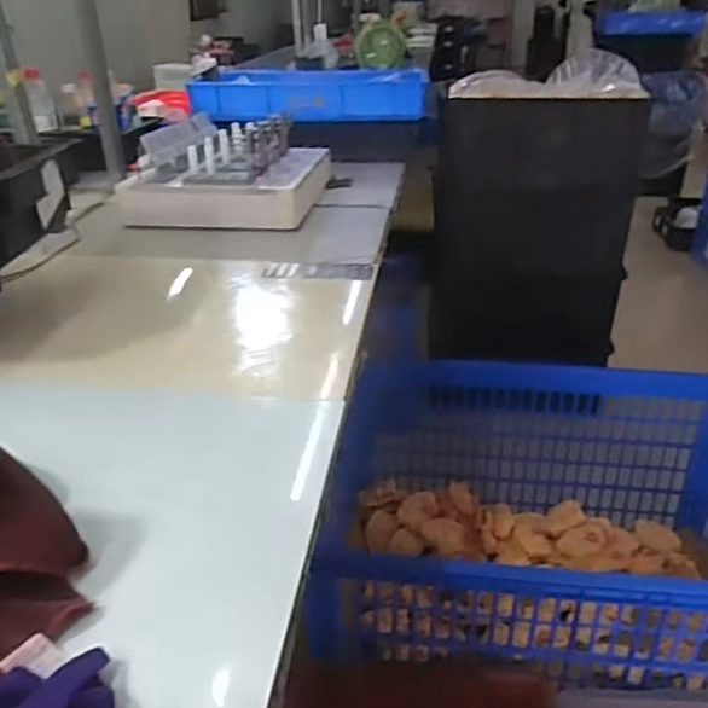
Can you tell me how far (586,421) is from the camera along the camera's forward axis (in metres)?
1.50

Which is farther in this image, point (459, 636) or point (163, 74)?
point (163, 74)

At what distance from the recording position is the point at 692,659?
1031 mm

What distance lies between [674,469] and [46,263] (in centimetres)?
129.3

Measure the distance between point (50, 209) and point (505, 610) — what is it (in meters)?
0.84

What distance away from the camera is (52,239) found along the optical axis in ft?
3.76

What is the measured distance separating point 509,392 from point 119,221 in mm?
845

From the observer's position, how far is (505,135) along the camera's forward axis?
1.65 meters

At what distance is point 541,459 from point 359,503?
1.352 ft

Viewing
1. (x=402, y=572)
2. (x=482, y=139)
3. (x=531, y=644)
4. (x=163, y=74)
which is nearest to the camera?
(x=402, y=572)

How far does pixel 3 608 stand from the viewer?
453 millimetres

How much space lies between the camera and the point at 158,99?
6.536ft

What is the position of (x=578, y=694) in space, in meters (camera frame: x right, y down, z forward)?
(0.338, 0.512, 1.054)

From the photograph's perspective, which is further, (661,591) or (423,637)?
(423,637)

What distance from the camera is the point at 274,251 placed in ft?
3.87

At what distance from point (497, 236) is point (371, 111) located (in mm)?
436

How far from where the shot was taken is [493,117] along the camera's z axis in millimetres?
1645

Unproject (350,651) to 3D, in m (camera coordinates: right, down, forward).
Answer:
(-0.005, 0.450, 1.057)

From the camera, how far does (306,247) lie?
1.18 meters

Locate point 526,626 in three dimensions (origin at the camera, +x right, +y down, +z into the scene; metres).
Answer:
(0.254, 0.401, 1.031)

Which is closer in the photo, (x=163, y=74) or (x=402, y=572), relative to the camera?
(x=402, y=572)

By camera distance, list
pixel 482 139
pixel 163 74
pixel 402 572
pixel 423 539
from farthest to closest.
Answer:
1. pixel 163 74
2. pixel 482 139
3. pixel 423 539
4. pixel 402 572

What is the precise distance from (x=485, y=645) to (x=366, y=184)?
0.93 meters
